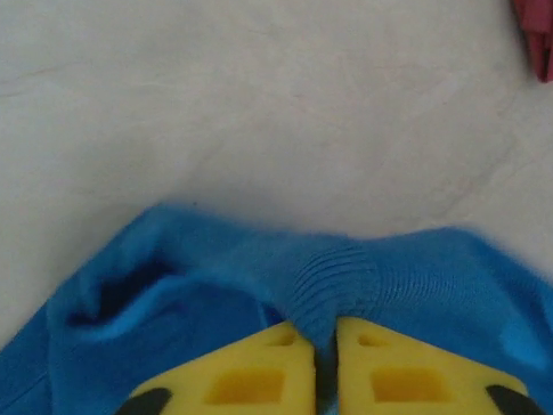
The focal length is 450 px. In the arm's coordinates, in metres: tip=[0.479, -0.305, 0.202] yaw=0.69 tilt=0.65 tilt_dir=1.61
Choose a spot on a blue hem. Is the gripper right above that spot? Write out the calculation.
Blue hem: at (330, 284)
Where the gripper would land: (199, 253)
Gap right in the picture ≈ 0.000 m
Gap up in the picture ≈ 0.011 m (as if seen from straight overhead; perspective puts the point's pixel below the landing spot)
Picture right, in the arm's axes = (cos(yaw), sin(yaw)) = (cos(0.69), sin(0.69)) = (0.771, 0.637)
Picture up, in the arm's axes = (-sin(yaw), cos(yaw)) = (-0.637, 0.771)
Move = gap right · picture right + gap up · picture up = 0.000 · (0.771, 0.637) + 0.011 · (-0.637, 0.771) = (-0.007, 0.008) m
Goal = tip + move = (0.479, -0.305) + (-0.007, 0.008) = (0.472, -0.297) m
Distance to move = √((-0.007)² + 0.008²) = 0.011 m
Lined up (within 0.02 m)? 0.011 < 0.02, so yes
